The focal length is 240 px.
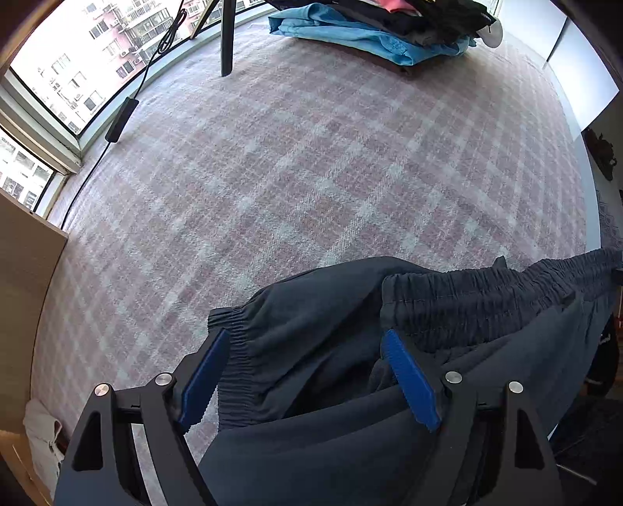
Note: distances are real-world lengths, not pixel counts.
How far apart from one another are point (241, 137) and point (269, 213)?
8.9cm

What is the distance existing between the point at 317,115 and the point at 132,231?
206 mm

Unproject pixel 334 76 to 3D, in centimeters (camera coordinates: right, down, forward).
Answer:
(3.3, -21.3, 20.9)

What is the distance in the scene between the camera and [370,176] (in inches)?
6.78

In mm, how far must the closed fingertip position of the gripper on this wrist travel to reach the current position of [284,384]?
43

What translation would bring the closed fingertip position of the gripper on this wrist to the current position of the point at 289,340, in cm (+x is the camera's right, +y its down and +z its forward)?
(-1.0, 1.2, 1.0)

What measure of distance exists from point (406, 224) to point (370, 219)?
27 millimetres

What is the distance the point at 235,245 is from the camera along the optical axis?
0.17 meters

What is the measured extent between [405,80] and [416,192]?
167mm

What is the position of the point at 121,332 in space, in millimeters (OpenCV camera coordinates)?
(-165, 61, 161)

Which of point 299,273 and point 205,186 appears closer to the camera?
point 299,273

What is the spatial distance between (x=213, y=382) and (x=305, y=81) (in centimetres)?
28.3

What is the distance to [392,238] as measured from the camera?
15.9 cm

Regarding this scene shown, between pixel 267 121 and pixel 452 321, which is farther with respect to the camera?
pixel 267 121

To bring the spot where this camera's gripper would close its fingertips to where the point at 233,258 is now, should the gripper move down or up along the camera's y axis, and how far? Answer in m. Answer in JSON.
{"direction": "up", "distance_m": 0.039}

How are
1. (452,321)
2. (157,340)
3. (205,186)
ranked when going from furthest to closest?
(205,186) → (157,340) → (452,321)

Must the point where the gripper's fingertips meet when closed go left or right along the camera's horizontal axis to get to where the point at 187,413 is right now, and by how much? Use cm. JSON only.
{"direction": "left", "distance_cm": 3.8}

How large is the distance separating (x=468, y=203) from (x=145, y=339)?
0.947ft

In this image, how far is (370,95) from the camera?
197mm

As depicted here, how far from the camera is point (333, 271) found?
14.9cm

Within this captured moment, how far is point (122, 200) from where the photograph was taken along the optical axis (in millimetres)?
195

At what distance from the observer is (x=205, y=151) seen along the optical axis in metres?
0.20

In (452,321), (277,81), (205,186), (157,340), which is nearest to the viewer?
(452,321)

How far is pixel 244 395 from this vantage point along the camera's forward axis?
135 mm

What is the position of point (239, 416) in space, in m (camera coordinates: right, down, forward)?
(-0.043, 0.099, 0.129)

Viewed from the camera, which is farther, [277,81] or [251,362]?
[277,81]

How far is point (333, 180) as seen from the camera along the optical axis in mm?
174
